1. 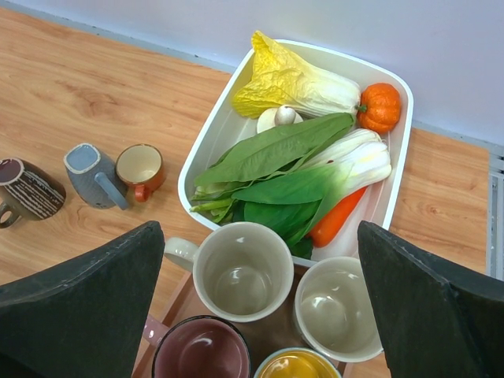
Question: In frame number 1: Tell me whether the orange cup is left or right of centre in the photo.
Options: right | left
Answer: left

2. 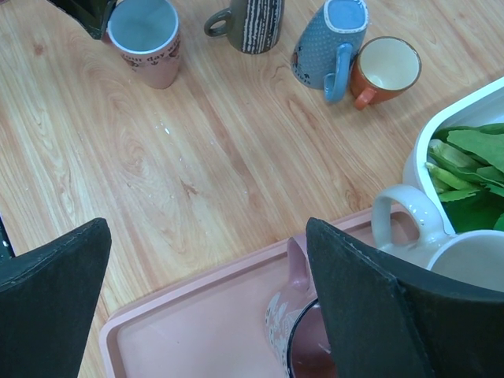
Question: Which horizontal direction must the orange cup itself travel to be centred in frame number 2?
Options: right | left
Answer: left

